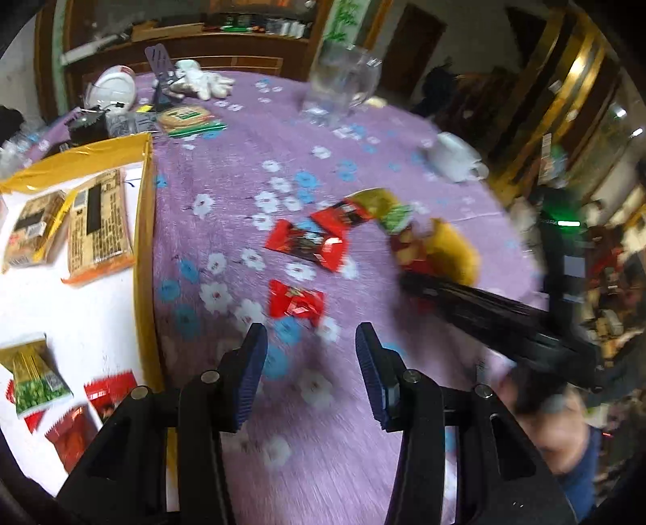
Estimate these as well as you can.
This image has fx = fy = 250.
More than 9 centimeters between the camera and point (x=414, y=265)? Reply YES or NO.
YES
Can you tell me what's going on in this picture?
Black gripper jaws reach over a flowery purple tablecloth scattered with wrapped snacks, beside a yellow-edged box holding more packets, while another gripper device is held on the right.
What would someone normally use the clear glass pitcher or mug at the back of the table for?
Holding drinks
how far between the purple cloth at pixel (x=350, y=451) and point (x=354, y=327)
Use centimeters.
9.1
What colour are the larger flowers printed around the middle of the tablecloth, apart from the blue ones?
White
